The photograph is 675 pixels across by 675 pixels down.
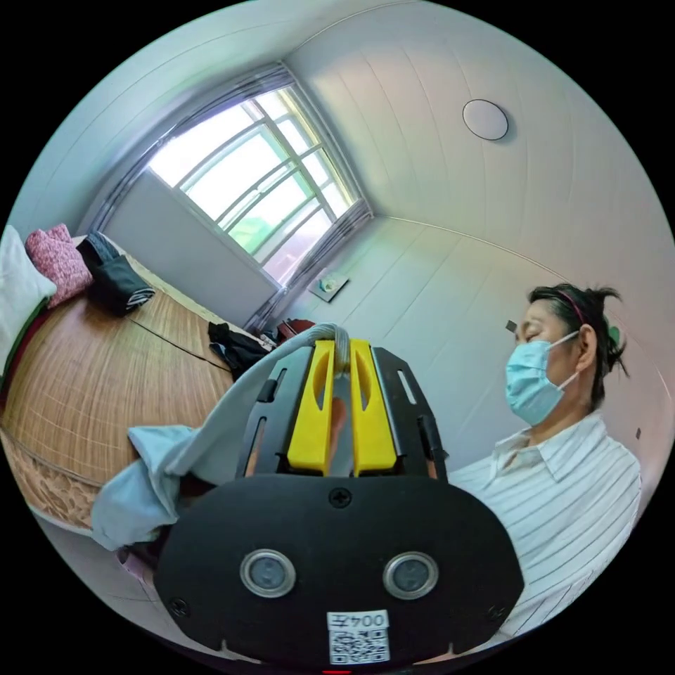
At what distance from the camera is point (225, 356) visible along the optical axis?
1045 millimetres

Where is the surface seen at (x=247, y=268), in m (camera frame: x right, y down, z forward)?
(-1.196, -0.948, 2.214)

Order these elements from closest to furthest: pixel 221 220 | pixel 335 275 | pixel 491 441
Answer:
pixel 491 441, pixel 221 220, pixel 335 275

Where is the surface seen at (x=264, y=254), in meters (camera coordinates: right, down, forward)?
(-1.029, -1.188, 2.353)

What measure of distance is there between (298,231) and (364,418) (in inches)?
115.02

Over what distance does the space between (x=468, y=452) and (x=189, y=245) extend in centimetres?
336.5

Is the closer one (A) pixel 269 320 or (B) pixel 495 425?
(B) pixel 495 425

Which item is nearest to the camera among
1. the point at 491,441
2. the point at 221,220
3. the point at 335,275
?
the point at 491,441

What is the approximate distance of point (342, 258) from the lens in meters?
2.714

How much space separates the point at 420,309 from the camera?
191.9 centimetres

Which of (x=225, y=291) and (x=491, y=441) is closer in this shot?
(x=491, y=441)

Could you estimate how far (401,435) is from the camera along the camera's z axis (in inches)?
2.65

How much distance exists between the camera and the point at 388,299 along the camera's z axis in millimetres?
2125

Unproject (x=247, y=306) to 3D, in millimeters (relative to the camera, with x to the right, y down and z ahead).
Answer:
(-1266, -501, 2448)

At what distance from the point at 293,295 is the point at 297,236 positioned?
2.803 feet

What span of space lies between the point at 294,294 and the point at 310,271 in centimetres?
41.4

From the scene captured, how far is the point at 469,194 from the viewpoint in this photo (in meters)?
1.527

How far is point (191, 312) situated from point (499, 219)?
123.47 inches

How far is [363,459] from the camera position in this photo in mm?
61

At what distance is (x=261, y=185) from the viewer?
179.6 centimetres

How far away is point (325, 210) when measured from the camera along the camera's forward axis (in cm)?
245.3

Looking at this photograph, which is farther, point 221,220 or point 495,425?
point 221,220

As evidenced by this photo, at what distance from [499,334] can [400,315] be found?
101.9cm
